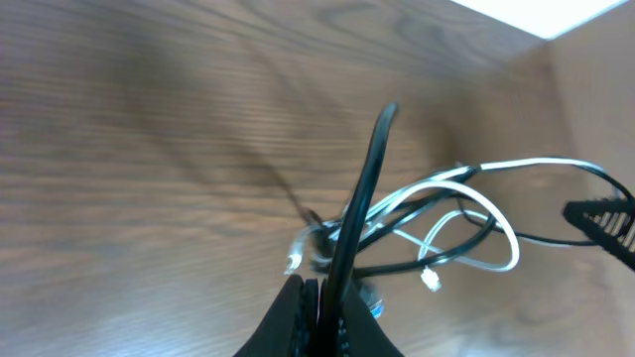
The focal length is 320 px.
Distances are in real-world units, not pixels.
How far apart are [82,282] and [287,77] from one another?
0.836 ft

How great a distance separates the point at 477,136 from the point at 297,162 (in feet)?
1.148

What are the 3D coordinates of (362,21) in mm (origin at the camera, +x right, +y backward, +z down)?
(58, -431, -212)

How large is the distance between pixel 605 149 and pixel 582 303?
1.120 feet

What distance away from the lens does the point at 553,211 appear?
2.061ft

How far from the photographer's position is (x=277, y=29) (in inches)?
13.86

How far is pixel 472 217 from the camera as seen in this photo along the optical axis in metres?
0.479

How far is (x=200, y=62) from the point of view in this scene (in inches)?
11.70

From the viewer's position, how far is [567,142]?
2.418 feet

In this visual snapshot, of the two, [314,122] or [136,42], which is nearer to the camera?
[136,42]

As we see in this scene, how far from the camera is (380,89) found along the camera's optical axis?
1.387 feet

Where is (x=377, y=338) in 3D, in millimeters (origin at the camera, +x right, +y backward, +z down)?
(11, -61, 30)

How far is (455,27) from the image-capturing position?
1.847ft

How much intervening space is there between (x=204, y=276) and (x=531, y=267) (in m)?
0.539

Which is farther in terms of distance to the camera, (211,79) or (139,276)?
(211,79)

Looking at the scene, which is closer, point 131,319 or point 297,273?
point 131,319

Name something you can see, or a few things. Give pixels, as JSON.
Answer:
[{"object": "black cable", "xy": [362, 188]}]

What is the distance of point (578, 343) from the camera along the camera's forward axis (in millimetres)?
584
